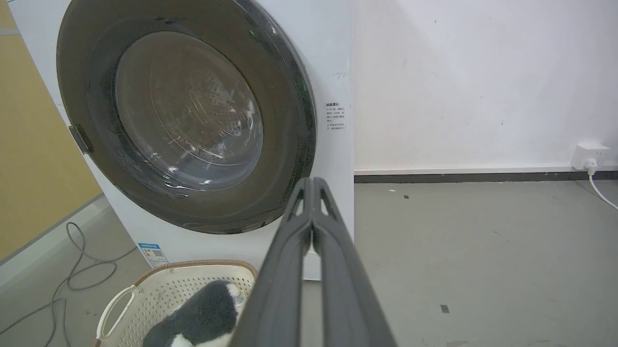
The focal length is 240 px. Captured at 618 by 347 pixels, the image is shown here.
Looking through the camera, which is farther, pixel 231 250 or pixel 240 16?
pixel 231 250

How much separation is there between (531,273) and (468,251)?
0.498ft

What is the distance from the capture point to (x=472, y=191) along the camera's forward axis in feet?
3.040

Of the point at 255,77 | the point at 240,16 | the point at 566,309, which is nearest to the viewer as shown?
the point at 240,16

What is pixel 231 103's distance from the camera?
44.7 centimetres

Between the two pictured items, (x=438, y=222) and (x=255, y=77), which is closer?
(x=255, y=77)

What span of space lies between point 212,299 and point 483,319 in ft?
1.994

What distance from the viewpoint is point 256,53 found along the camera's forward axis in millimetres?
330

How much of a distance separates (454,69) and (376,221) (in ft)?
1.911

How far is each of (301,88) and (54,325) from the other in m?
0.928

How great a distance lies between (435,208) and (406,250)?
24.5 cm

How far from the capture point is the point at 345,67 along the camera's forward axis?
0.353 metres

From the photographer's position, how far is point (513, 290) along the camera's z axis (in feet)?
1.860

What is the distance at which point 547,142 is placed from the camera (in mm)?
855

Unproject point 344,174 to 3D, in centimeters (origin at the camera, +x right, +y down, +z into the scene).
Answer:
(6.9, 0.6, 44.6)

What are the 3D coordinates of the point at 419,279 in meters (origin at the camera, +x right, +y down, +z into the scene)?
(0.302, 0.292, 0.631)

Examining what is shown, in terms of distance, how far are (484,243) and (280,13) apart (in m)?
0.818

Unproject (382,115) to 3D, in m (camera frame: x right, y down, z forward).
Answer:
(0.282, -0.211, 0.891)

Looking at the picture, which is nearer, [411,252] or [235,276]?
[235,276]

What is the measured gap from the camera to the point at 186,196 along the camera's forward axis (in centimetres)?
50.8

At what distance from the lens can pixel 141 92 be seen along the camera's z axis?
0.453 m

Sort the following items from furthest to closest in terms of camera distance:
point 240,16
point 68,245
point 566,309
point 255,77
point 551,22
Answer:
point 68,245
point 551,22
point 566,309
point 255,77
point 240,16

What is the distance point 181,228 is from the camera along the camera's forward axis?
592 mm
